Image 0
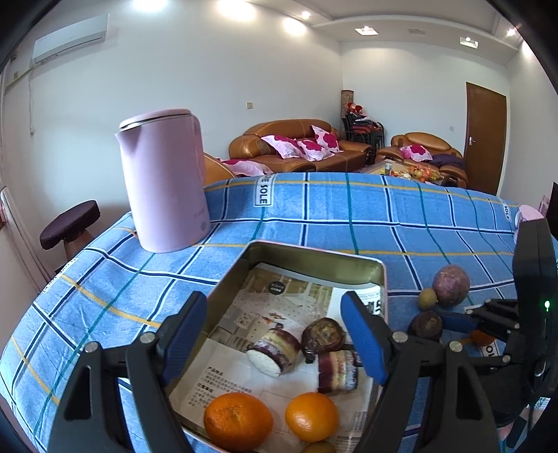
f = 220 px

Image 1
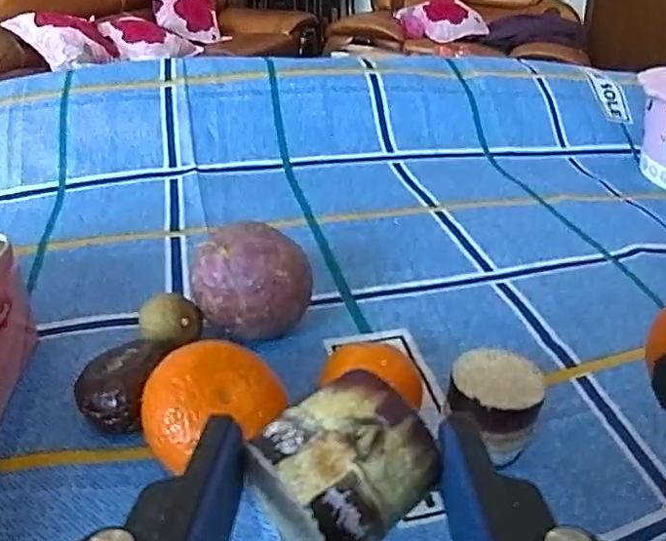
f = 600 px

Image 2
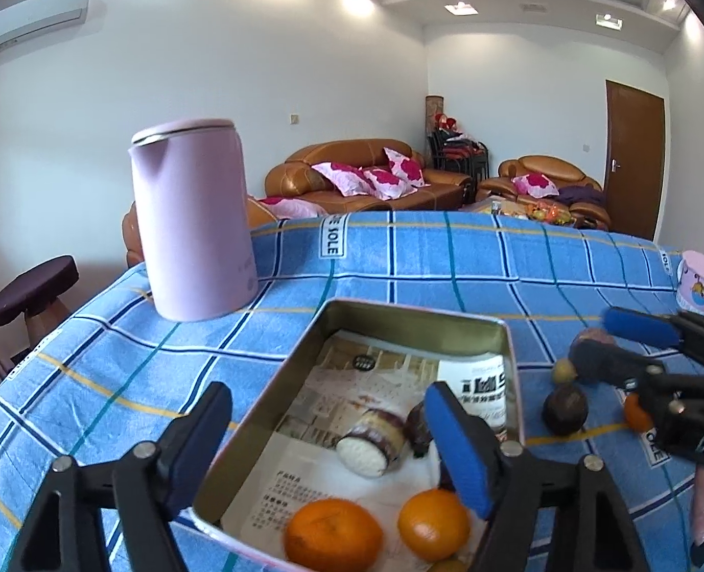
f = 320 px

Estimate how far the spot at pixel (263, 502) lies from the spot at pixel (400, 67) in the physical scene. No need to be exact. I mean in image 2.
The spot at pixel (400, 67) and the spot at pixel (263, 502) sit about 438 centimeters from each other.

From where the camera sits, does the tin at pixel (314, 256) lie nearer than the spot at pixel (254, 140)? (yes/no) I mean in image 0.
yes

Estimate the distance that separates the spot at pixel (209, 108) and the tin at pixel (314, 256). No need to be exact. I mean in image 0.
The direct distance between the spot at pixel (209, 108) and the tin at pixel (314, 256) works out to 240 centimeters.

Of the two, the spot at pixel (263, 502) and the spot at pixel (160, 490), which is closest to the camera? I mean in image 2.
Between the spot at pixel (263, 502) and the spot at pixel (160, 490), the one closer to the camera is the spot at pixel (160, 490).

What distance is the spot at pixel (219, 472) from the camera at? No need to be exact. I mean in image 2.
The camera sees the spot at pixel (219, 472) at a depth of 13 centimeters.

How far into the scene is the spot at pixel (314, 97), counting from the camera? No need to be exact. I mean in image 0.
The picture puts the spot at pixel (314, 97) at a depth of 303 centimeters.

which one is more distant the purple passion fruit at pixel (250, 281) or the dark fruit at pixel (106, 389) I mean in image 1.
Given the purple passion fruit at pixel (250, 281) and the dark fruit at pixel (106, 389), the farther one from the lens is the purple passion fruit.

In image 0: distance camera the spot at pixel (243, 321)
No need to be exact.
From where the picture was taken, the spot at pixel (243, 321) is about 20 centimeters away.

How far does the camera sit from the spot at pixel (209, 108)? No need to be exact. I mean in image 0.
The distance between the lens and the spot at pixel (209, 108) is 198 centimeters.

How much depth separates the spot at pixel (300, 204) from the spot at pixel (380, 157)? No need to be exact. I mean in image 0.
Relative to the camera, the spot at pixel (380, 157) is deeper than the spot at pixel (300, 204) by 246 centimeters.

